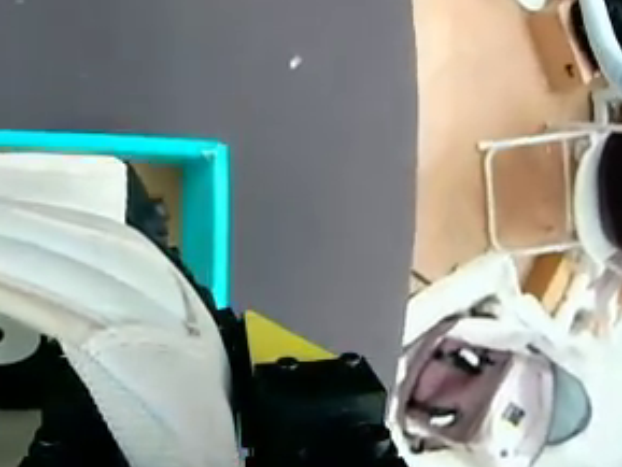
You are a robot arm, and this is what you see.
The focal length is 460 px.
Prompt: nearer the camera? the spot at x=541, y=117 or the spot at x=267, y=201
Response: Pretty sure it's the spot at x=267, y=201.

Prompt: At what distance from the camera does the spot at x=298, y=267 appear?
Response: Depth: 0.43 metres.

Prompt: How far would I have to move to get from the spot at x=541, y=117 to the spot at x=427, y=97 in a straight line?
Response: I'd say 0.61 metres.

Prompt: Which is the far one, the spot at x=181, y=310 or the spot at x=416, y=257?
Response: It would be the spot at x=416, y=257.

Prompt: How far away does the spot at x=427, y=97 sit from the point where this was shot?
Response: Close to 1.35 metres.

